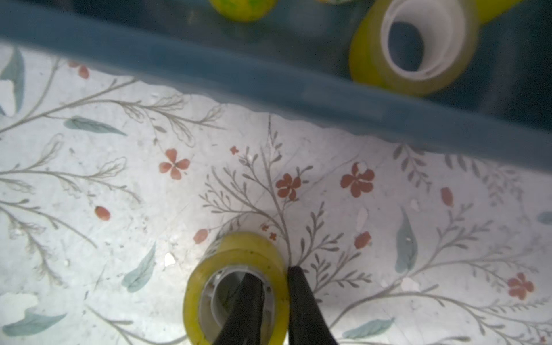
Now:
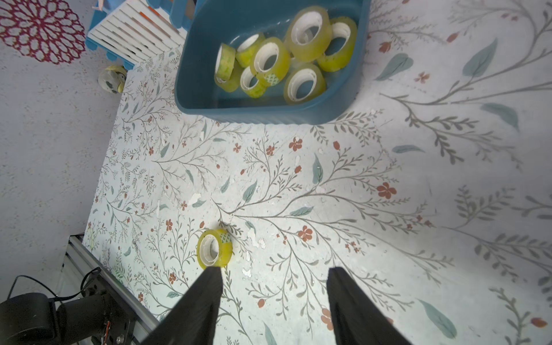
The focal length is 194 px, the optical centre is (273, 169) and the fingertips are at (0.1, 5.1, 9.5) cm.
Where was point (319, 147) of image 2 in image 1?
[412, 196]
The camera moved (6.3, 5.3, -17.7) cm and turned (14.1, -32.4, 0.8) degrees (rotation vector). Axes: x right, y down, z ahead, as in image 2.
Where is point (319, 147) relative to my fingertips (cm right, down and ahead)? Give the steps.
Match in image 1: (412, 196)
Lens distortion: small
Without the rotation = (412, 196) rotated by (-14.1, 32.4, -0.8) degrees = (815, 315)
Shift in x = 815 - 319 = 496 px
Pixels from centre = 815 - 273 = 542 px
Depth = (focal length * move right - pixels from centre * move ahead) / shift = (194 * 6.3 - 542 * (-17.7)) / 496 = (1222.2 - (-9593.4)) / 496 = 10815.6 / 496 = 21.8 cm
Right of the camera: about 5.2 cm
Down from the camera: about -2.3 cm
Offset = (right, down, depth) - fingertips = (5.2, -2.3, 21.8) - (0.1, 5.1, 9.5) = (5.1, -7.4, 12.3) cm
Between the fingers? no
